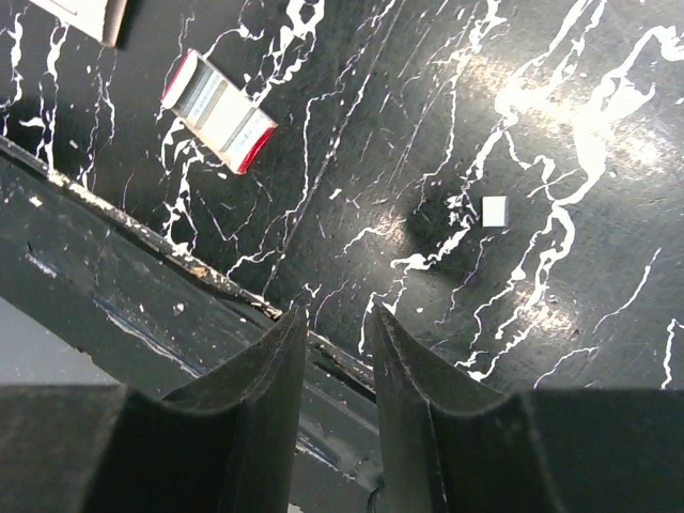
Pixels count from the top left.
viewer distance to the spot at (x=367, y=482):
29.9 centimeters
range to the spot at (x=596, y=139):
20.6 centimeters
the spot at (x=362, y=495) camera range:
30.2 centimeters
